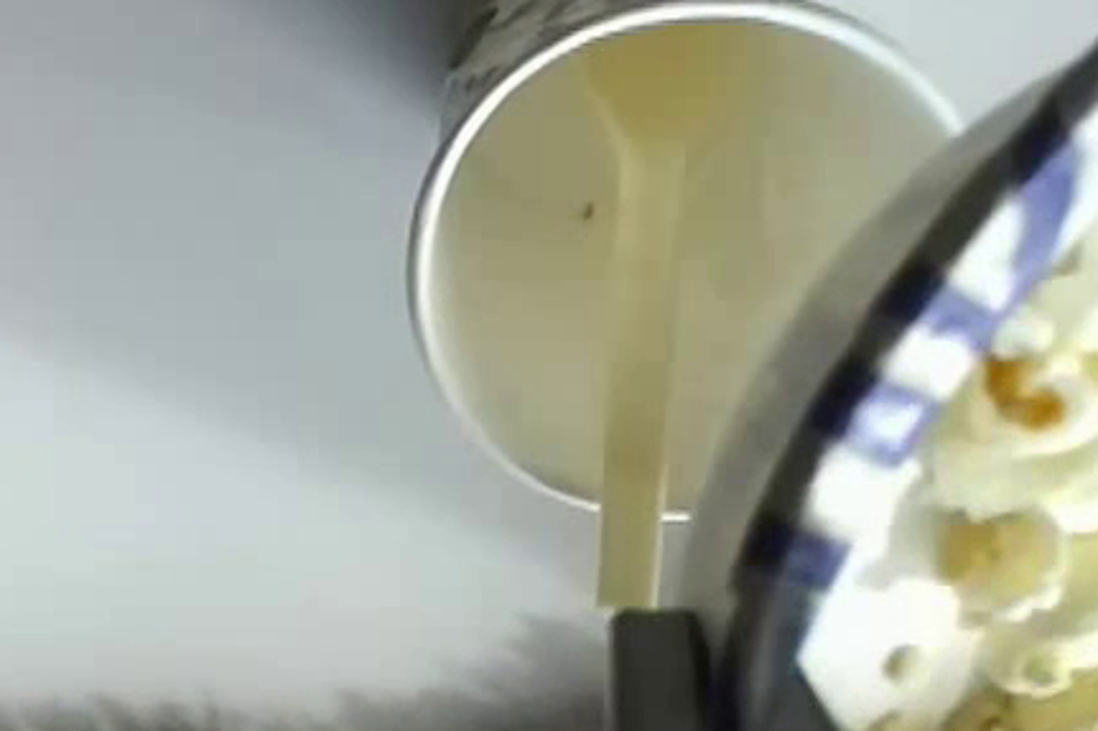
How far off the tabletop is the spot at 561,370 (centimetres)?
It's 8.5 cm up.
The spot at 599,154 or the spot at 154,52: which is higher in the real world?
The spot at 599,154 is higher.
